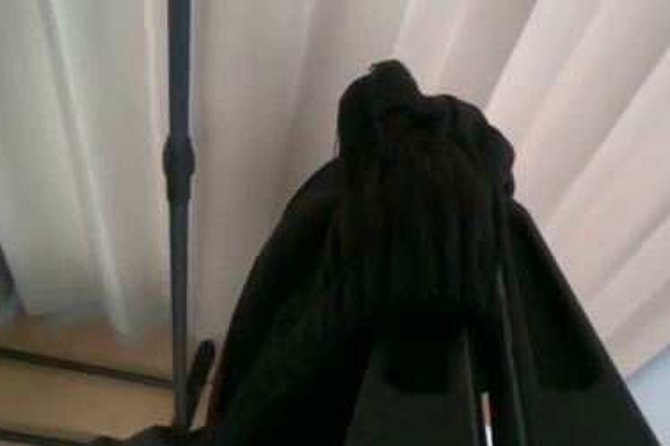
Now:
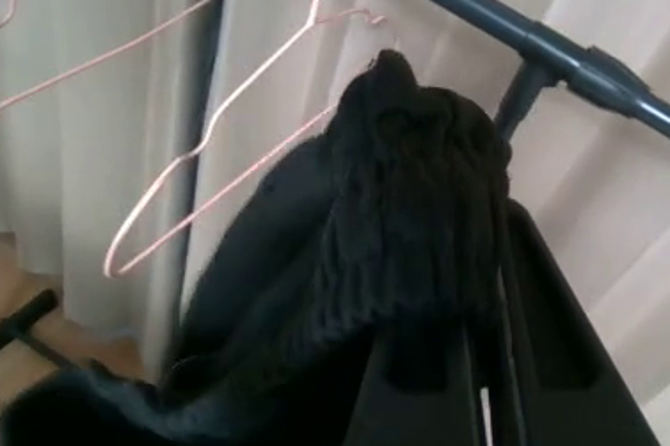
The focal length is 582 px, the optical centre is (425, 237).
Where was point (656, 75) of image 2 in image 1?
out of view
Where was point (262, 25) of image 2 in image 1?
out of view
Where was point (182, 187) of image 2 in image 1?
out of view
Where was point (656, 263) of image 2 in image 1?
[423, 22]
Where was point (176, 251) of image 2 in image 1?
out of view
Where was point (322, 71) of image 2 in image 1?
out of view
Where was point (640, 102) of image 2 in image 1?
out of view
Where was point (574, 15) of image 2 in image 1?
out of view
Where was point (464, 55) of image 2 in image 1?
out of view
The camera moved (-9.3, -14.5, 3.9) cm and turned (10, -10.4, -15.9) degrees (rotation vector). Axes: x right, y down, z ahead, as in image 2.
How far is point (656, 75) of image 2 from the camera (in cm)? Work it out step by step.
Same point in image 1: out of view, so can't triangulate
Estimated depth ~ 60.0 cm
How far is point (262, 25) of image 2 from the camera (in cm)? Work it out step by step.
Same point in image 1: out of view, so can't triangulate
Estimated depth ~ 70.8 cm
